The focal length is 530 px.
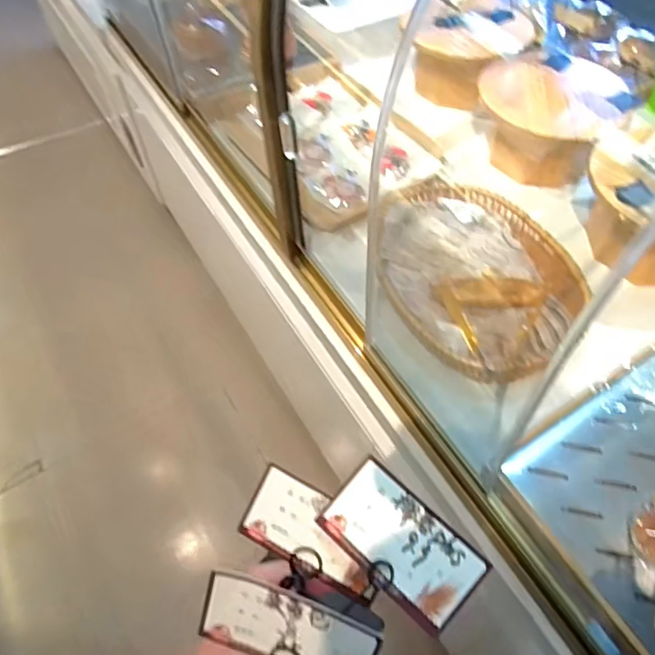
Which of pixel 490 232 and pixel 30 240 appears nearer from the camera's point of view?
pixel 490 232

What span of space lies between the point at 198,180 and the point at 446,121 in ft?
1.915

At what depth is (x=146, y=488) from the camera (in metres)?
1.514

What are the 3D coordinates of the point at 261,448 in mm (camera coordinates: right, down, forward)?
(-174, 327, 1487)

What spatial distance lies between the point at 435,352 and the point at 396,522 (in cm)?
46.7

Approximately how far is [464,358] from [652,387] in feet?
0.853

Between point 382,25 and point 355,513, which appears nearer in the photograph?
point 355,513

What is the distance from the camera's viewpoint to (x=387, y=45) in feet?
3.882

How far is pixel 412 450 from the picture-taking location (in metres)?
0.743

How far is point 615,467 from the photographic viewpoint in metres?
0.657

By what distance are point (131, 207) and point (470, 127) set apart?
1277 millimetres

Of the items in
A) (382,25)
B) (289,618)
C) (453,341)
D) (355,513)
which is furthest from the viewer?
(382,25)

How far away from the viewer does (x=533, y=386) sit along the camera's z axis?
82.7 cm

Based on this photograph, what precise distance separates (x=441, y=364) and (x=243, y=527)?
501 mm

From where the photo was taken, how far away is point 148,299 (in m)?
1.834

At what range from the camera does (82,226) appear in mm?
1904

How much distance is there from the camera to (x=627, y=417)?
67.6 centimetres

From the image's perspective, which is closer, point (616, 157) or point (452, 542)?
point (452, 542)

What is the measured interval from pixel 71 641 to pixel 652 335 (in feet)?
4.359

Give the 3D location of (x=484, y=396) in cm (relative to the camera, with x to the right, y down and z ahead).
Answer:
(22.8, 9.8, 75.4)

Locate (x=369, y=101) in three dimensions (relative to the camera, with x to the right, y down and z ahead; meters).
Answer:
(0.091, -0.479, 1.107)

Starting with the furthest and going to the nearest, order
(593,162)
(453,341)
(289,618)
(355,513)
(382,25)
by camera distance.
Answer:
(382,25)
(593,162)
(453,341)
(355,513)
(289,618)

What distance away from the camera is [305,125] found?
45.02 inches
